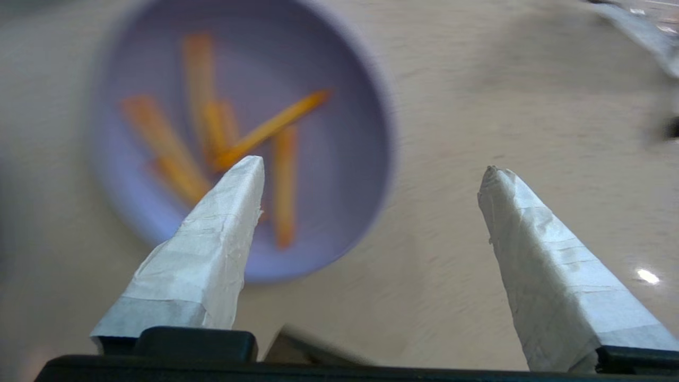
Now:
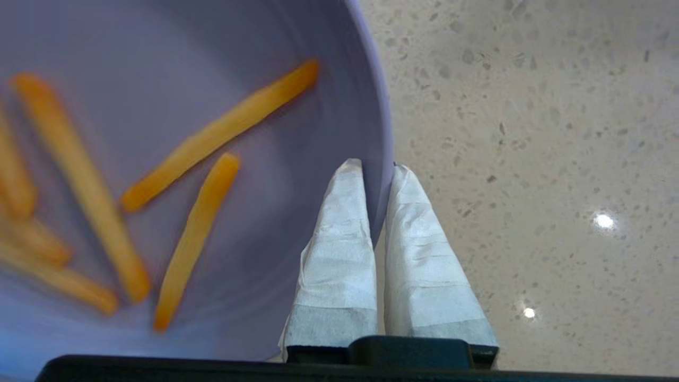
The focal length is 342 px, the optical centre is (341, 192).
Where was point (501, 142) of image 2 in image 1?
[503, 131]
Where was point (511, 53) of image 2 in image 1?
[510, 78]
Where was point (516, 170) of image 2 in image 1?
[512, 150]
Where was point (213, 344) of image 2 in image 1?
[306, 246]
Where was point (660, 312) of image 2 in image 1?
[620, 274]
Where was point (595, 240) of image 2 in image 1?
[568, 207]
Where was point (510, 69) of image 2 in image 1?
[509, 87]
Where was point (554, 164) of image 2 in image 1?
[538, 149]
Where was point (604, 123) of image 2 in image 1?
[570, 126]
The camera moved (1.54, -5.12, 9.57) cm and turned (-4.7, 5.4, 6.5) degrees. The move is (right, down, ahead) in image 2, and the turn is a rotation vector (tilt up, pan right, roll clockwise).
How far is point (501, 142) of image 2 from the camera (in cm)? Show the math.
Same point in image 1: (503, 131)
Lens distortion: small
With the camera's turn undone = (503, 131) rotated by (4.7, -5.4, -6.5) degrees = (459, 89)
Parallax in y = 89 − 142 = -53 px
Pixels from centre = 89 − 192 = -103 px
Depth = (focal length × move down − pixels from centre × move ahead) / parallax = (342 × (-5.12) − (-103) × 9.57) / (-53) = (-1751.04 − (-985.71)) / (-53) = -765.33 / (-53) = 14.4 cm
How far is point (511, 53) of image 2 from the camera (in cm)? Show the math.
Same point in image 1: (510, 78)
Lens distortion: small
With the camera's turn undone = (510, 78) rotated by (4.7, -5.4, -6.5) degrees = (461, 34)
Parallax in x = 461 − 511 = -50 px
Pixels from centre = 461 − 341 = 120 px
Depth = (focal length × move right − pixels from centre × move ahead) / parallax = (342 × 1.54 − 120 × 9.57) / (-50) = (526.68 − 1148.4) / (-50) = -621.72 / (-50) = 12.4 cm
